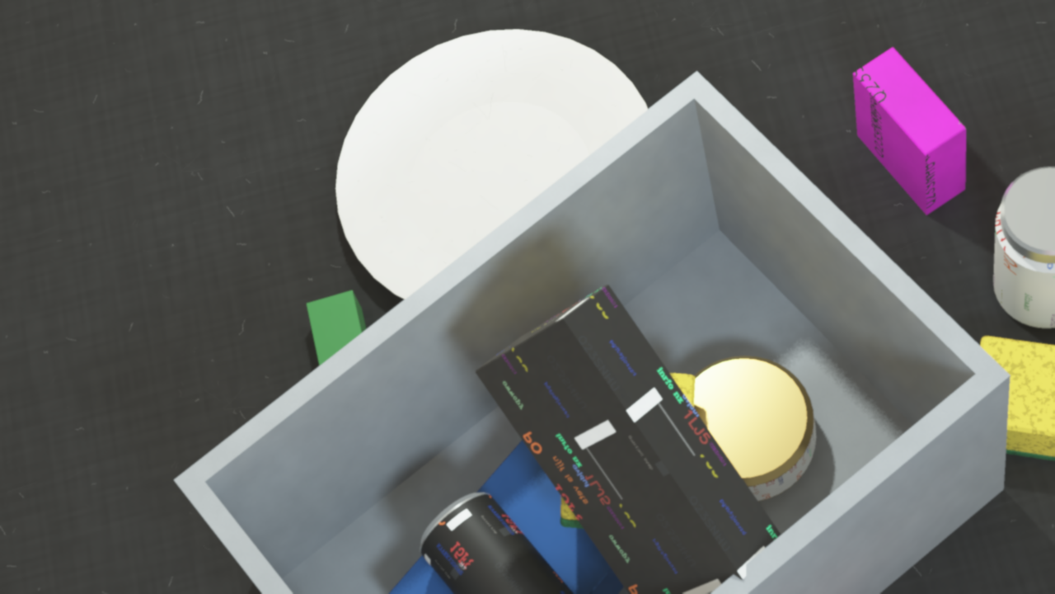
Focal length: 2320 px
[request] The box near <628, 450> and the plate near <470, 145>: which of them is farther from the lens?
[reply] the plate
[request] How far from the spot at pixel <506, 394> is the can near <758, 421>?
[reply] approximately 0.20 meters
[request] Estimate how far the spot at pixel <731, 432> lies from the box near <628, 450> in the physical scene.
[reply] approximately 0.18 meters
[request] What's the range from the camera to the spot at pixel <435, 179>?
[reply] approximately 1.54 meters
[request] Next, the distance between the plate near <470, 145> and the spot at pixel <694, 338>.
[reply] approximately 0.21 meters
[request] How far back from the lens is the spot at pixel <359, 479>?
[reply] approximately 1.41 meters
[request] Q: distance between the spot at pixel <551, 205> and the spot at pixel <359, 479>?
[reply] approximately 0.22 meters
